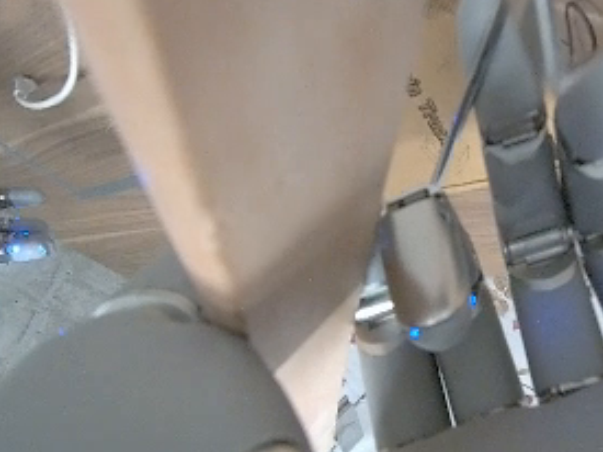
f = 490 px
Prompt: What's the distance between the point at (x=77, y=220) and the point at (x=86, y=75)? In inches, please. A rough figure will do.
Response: 15

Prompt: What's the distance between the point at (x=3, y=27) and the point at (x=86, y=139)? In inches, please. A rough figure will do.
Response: 5

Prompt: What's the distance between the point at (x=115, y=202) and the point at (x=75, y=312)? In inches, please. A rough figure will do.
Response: 12

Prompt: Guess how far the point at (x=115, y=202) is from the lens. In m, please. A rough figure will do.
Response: 0.74

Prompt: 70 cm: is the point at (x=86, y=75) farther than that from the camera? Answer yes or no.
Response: No

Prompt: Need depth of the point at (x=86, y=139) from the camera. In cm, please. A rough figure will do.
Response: 62

